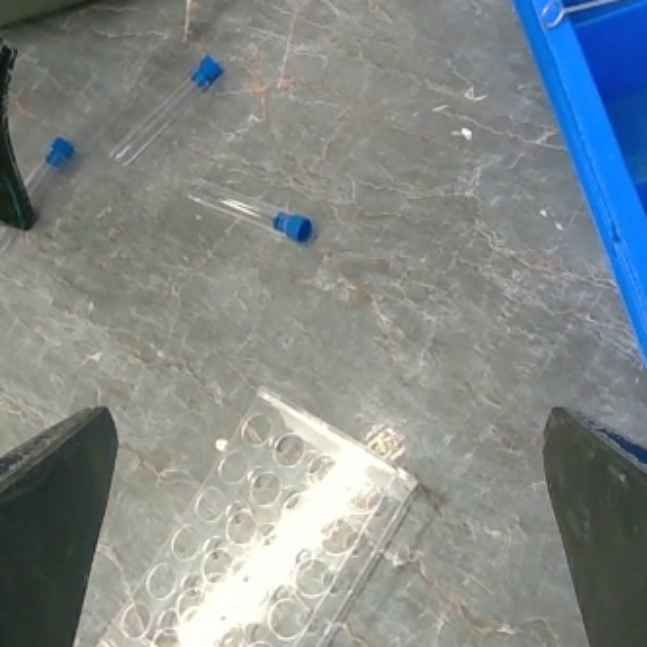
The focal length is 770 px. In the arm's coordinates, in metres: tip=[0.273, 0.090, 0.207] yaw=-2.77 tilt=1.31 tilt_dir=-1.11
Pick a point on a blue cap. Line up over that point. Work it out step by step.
Blue cap: at (295, 227)
Spot straight below the gripper: (471, 564)
Error right in the picture: about -0.076 m
Error up in the picture: about 0.171 m
Picture right, in the arm's axes = (cos(yaw), sin(yaw)) = (cos(-2.77), sin(-2.77)) = (-0.932, -0.363)
Picture up, in the arm's axes = (-sin(yaw), cos(yaw)) = (0.363, -0.932)
Move = error right * picture right + error up * picture up = -0.076 * (-0.932, -0.363) + 0.171 * (0.363, -0.932) = (0.133, -0.132) m
New position = tip + move = (0.273, 0.090) + (0.133, -0.132) = (0.406, -0.042) m
Length of the move = sqrt(0.133^2 + (-0.132)^2) = 0.187 m
Lined up before moving (within 0.02 m)? 0.187 >= 0.02, so no
